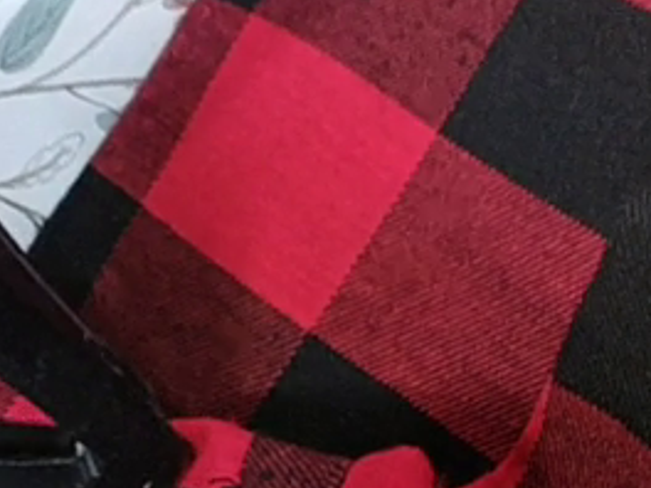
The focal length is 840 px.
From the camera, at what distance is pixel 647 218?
0.324 feet

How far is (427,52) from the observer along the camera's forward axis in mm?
137

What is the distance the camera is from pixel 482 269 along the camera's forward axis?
13.2 cm

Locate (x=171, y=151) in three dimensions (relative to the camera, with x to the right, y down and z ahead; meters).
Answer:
(-0.027, -0.016, 0.143)

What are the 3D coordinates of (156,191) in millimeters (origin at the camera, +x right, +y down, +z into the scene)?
(-29, -9, 143)

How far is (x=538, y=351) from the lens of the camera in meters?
0.127

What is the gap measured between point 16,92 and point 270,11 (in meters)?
0.061

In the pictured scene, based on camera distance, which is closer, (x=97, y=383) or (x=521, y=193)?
(x=97, y=383)

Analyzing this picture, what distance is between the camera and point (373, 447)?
0.130 m

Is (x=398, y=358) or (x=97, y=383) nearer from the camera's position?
(x=97, y=383)

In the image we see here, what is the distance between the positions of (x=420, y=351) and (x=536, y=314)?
0.063 ft

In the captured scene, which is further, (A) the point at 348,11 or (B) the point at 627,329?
(A) the point at 348,11

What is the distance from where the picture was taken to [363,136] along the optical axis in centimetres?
13.6

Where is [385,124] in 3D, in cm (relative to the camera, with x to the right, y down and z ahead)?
(1.0, -1.9, 13.6)

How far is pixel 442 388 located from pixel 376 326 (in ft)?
0.047

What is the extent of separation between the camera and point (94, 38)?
164 millimetres

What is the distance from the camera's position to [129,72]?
0.526 feet

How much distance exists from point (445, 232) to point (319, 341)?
2.6cm

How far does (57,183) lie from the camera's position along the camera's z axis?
15.9 cm

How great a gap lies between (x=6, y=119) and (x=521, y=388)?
0.114 meters

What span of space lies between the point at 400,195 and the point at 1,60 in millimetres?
93
